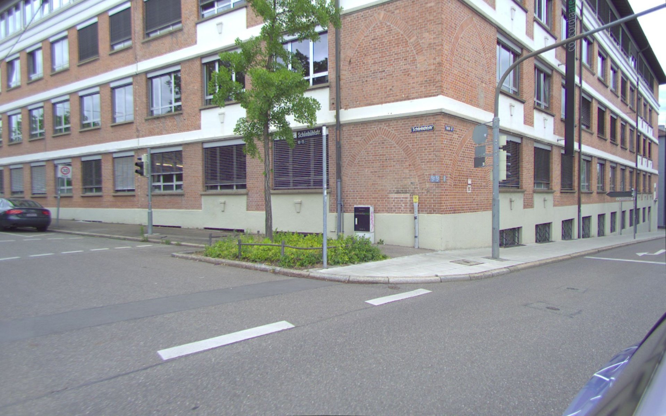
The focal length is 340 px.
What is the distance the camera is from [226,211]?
14792 mm

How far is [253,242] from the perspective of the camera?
8926 millimetres

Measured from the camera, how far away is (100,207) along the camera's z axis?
63.6 feet

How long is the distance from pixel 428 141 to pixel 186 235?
937cm

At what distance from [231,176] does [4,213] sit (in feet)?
30.7

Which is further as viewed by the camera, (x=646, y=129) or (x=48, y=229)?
(x=646, y=129)

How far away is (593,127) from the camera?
2234cm

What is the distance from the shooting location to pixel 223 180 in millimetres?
15154

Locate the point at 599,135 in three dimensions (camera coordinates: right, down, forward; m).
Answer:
(18.04, -4.43, 22.91)

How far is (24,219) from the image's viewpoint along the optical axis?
14.5 m

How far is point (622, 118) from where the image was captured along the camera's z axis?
2752 cm

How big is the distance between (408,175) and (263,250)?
534cm

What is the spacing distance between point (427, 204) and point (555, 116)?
1115cm

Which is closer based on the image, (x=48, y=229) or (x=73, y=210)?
(x=48, y=229)

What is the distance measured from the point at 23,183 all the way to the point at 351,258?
27.0m

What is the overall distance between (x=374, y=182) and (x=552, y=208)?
10846mm

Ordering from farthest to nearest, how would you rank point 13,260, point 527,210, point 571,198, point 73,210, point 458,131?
1. point 73,210
2. point 571,198
3. point 527,210
4. point 458,131
5. point 13,260

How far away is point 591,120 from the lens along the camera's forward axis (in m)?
22.0

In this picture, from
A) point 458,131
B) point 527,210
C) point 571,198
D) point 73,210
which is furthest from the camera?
point 73,210

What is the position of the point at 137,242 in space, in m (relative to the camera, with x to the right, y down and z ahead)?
(-6.76, 1.30, 12.21)

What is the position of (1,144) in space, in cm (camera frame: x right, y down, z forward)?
(-2387, -423, 2517)

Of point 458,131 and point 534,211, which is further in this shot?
point 534,211

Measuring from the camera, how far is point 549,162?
17.3 metres
